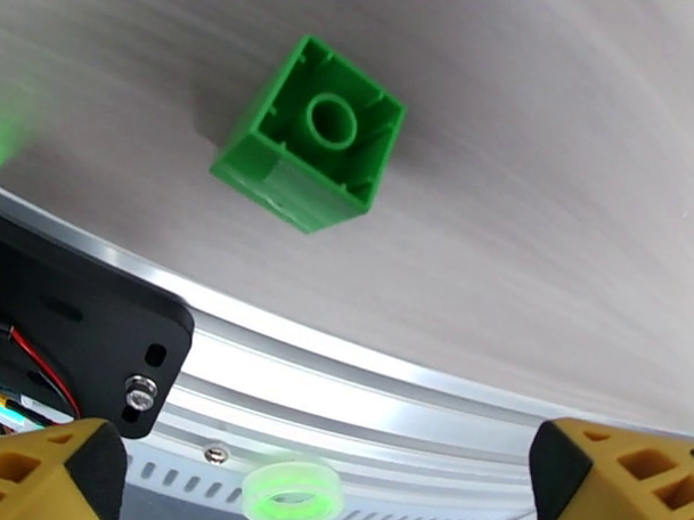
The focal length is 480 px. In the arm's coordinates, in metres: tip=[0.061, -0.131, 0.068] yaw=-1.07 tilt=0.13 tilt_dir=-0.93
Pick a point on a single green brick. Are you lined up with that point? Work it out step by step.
Single green brick: at (310, 133)
Spot straight below the gripper: (291, 290)
Error right in the image ≈ 0.002 m
Error up in the image ≈ 0.055 m
Image right, in the arm's axes = (cos(yaw), sin(yaw)) = (cos(-1.07), sin(-1.07)) = (0.480, -0.877)
Image up, in the arm's axes = (-sin(yaw), cos(yaw)) = (0.877, 0.480)
Move = error right · image right + error up · image up = 0.002 · (0.480, -0.877) + 0.055 · (0.877, 0.480) = (0.049, 0.025) m
New position = tip + move = (0.061, -0.131) + (0.049, 0.025) = (0.110, -0.106) m
Length of the move = √(0.049² + 0.025²) = 0.055 m
Lined up (within 0.02 m)? 0.055 ≥ 0.02, so no
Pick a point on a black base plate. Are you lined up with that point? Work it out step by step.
Black base plate: at (71, 317)
Spot straight below the gripper: (291, 290)
Error right in the image ≈ -0.075 m
Error up in the image ≈ -0.007 m
Image right, in the arm's axes = (cos(yaw), sin(yaw)) = (cos(-1.07), sin(-1.07)) = (0.480, -0.877)
Image up, in the arm's axes = (-sin(yaw), cos(yaw)) = (0.877, 0.480)
Move = error right · image right + error up · image up = -0.075 · (0.480, -0.877) + (-0.007) · (0.877, 0.480) = (-0.042, 0.062) m
New position = tip + move = (0.061, -0.131) + (-0.042, 0.062) = (0.019, -0.069) m
Length of the move = √((-0.042)² + 0.062²) = 0.075 m
Lined up (within 0.02 m)? 0.075 ≥ 0.02, so no
